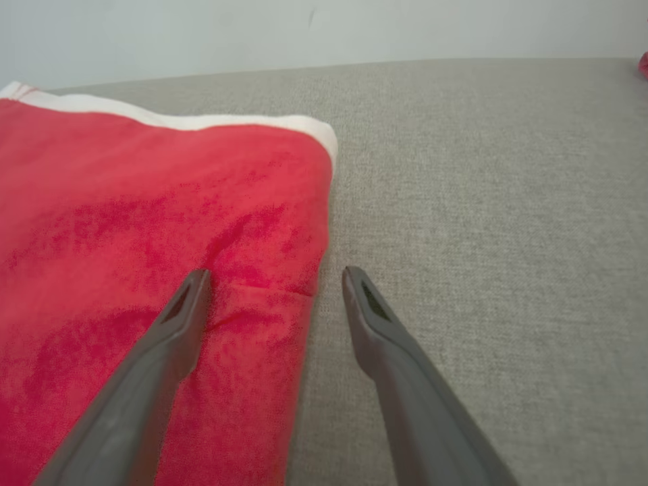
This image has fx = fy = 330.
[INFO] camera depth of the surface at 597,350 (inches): 4.5
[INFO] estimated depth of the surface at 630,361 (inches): 4.3
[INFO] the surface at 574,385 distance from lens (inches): 4.2
